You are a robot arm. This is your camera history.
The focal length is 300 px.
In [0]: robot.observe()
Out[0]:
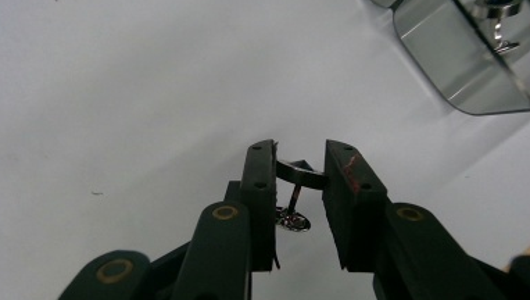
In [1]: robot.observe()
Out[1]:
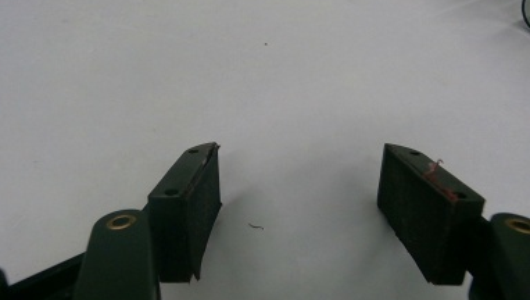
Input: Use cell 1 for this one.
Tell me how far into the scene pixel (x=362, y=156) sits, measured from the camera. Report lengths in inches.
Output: 4.6
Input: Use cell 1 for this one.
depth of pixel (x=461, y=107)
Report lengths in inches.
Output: 4.9
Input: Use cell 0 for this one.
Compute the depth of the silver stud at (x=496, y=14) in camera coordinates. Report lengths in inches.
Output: 5.0
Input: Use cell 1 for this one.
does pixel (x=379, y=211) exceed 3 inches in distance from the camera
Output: Yes
